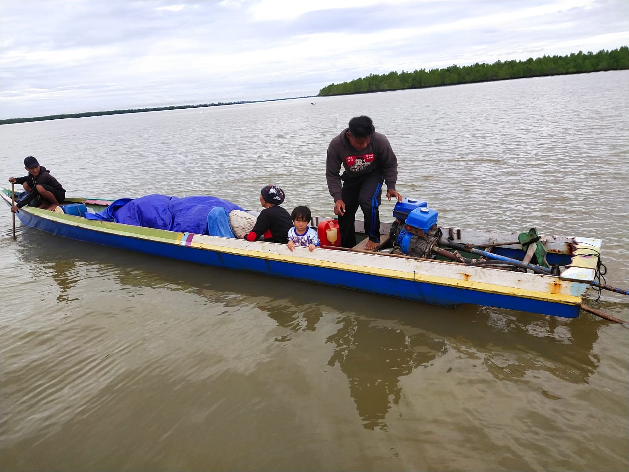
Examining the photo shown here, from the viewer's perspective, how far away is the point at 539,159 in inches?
483

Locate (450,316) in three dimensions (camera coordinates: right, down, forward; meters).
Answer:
(1.51, 0.89, 4.46)

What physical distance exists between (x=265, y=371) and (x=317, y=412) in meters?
0.77

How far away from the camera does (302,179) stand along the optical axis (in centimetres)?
1307

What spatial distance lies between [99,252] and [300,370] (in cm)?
557

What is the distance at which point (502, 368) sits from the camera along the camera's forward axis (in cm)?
365

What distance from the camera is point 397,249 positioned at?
5.28 metres

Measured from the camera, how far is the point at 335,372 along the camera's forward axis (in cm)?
377

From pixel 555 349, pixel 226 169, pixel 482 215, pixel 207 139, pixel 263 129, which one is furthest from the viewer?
pixel 263 129

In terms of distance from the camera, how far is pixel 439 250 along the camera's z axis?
486 cm

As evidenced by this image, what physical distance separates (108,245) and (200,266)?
2358 millimetres

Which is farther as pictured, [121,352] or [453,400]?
[121,352]

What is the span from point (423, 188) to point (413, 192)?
47cm

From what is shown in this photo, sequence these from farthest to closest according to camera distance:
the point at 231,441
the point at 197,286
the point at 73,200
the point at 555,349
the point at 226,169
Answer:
the point at 226,169 → the point at 73,200 → the point at 197,286 → the point at 555,349 → the point at 231,441

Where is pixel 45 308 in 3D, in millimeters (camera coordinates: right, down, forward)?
(-3746, 1011, 5609)

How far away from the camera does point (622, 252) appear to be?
5.63 meters

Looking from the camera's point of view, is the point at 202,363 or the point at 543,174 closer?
the point at 202,363

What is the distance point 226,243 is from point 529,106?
30.7 m

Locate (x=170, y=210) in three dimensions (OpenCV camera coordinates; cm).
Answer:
(-246, -43, 686)

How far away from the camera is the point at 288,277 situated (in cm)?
554

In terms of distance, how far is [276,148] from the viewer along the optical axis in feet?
69.5

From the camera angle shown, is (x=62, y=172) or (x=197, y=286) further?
(x=62, y=172)

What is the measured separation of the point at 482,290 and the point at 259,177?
35.9 feet
